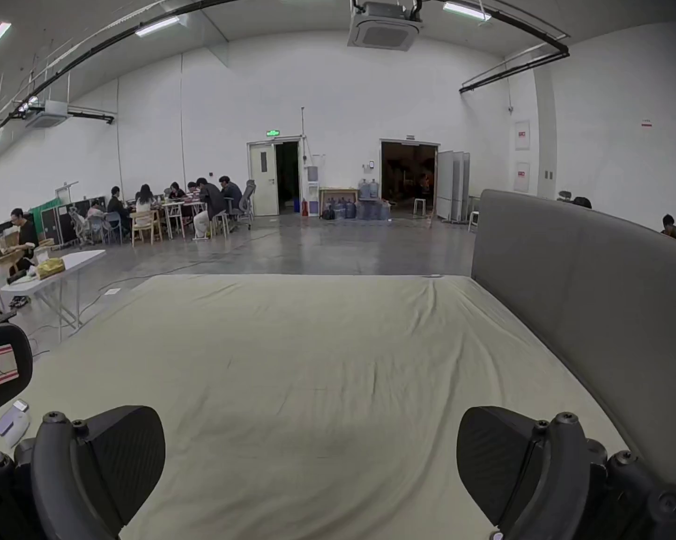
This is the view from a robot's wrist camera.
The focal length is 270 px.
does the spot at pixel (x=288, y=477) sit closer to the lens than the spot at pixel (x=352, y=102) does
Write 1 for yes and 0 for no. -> 1
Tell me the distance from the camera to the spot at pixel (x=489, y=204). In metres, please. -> 1.213
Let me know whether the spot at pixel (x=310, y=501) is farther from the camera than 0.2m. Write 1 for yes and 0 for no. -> 1
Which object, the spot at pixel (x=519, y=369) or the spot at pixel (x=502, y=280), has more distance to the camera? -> spot at pixel (x=502, y=280)
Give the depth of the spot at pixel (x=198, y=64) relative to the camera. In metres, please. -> 5.378
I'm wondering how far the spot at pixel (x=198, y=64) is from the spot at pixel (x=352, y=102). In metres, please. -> 4.530
